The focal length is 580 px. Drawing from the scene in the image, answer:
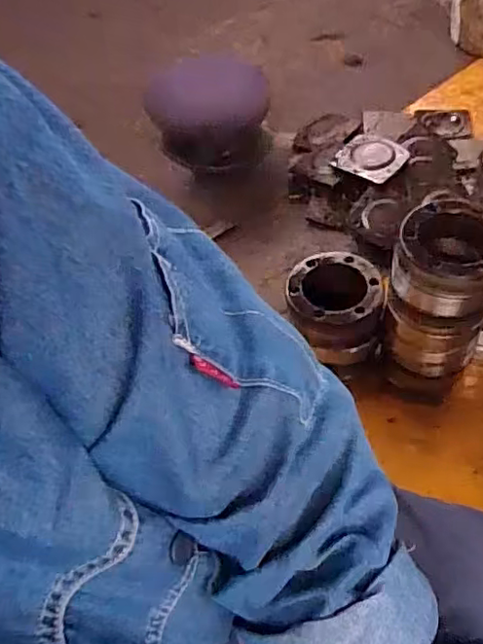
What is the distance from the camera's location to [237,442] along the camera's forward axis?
0.785 ft

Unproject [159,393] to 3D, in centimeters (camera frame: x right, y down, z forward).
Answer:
(-2.6, 2.7, 20.7)

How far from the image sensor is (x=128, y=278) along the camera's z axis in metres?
0.20

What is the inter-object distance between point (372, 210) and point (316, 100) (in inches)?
27.86

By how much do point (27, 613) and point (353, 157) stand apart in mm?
1211

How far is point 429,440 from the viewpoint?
3.024 feet

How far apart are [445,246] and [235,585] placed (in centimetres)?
68.2

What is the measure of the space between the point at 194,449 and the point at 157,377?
0.130 ft

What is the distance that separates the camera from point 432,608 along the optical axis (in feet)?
0.90

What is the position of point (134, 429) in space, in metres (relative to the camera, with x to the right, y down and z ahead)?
(-0.035, 0.040, 0.209)

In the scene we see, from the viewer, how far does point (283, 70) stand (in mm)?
1804

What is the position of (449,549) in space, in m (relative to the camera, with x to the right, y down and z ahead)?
(0.160, 0.175, 0.400)

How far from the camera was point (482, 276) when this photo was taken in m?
0.71

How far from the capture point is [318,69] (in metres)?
1.77

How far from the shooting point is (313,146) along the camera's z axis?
4.599ft

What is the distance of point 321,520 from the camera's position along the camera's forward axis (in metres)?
0.26

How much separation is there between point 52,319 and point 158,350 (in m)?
0.04
